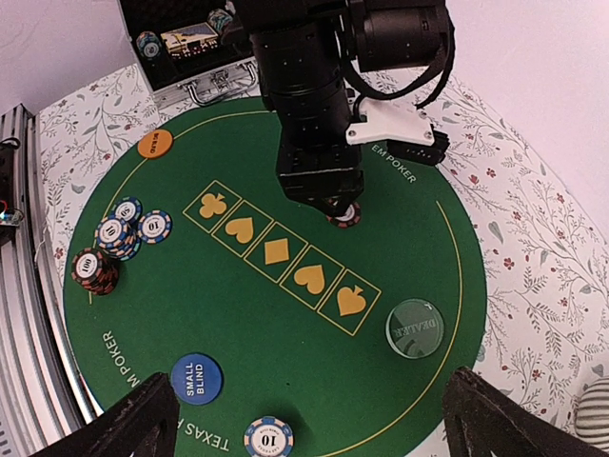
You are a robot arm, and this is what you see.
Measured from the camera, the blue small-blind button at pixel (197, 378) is 26.2 centimetres away.
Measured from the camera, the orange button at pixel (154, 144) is 38.3 centimetres away.
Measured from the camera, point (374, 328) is 30.1 centimetres away.
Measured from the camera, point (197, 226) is 33.7 centimetres away.
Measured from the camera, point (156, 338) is 27.8 centimetres away.
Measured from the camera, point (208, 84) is 43.2 centimetres away.
